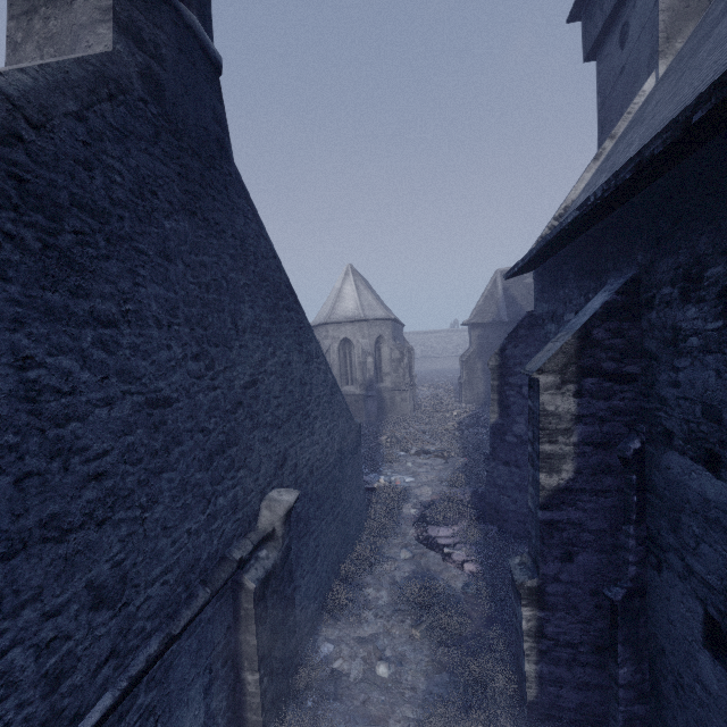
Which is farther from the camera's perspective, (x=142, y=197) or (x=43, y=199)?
(x=142, y=197)

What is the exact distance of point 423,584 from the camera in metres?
8.35

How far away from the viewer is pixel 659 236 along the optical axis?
4.02 meters

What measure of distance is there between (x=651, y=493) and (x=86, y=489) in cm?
585

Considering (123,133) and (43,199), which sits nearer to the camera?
(43,199)

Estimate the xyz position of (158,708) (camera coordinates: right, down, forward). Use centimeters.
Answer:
(-192, 323, 340)

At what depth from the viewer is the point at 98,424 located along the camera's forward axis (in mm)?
2908

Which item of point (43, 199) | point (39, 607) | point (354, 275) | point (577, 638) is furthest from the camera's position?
point (354, 275)

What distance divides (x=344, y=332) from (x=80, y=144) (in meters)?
23.2

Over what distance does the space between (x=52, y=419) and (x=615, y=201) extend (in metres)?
6.07

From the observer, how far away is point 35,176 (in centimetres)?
253

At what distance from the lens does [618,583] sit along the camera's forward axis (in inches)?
183

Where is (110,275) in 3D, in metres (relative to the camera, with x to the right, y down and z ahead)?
(-2.16, -0.75, 3.11)

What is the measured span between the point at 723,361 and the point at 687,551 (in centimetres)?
206

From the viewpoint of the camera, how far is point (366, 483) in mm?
13883

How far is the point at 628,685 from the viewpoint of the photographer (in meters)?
4.59

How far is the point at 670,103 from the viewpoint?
4828 mm

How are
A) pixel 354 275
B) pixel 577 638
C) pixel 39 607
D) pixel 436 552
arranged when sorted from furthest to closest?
1. pixel 354 275
2. pixel 436 552
3. pixel 577 638
4. pixel 39 607

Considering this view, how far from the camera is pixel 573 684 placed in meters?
4.84

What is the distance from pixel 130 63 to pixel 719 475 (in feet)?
22.2

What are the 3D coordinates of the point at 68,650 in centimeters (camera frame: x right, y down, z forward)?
(-208, 203, 257)

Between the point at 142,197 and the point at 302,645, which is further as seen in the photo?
the point at 302,645

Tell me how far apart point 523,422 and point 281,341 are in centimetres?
650
